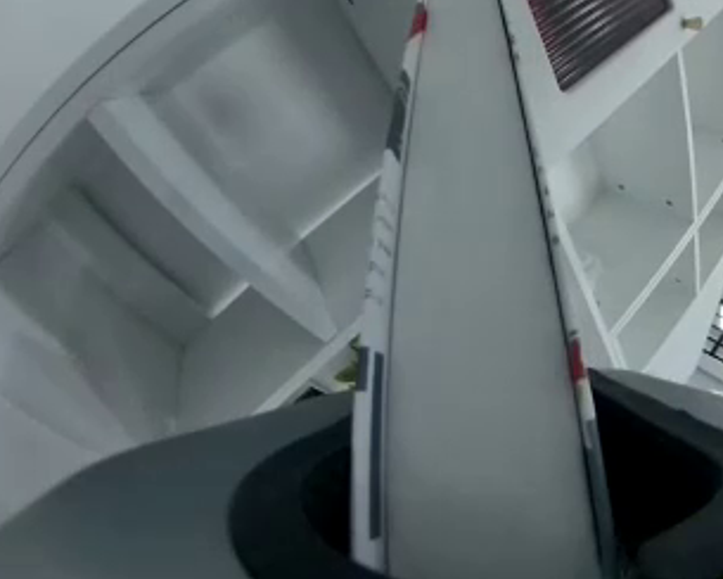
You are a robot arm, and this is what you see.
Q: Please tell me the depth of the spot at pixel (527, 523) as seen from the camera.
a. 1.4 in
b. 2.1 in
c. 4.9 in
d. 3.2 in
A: b
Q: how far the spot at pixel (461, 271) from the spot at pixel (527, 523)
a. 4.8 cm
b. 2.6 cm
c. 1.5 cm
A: a
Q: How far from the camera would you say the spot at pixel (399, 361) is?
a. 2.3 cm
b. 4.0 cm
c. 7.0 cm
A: c
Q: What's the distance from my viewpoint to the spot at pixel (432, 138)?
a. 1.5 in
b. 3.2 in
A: b
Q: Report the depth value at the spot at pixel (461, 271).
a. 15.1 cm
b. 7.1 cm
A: b
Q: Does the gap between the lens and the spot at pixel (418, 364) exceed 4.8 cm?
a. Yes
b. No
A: a
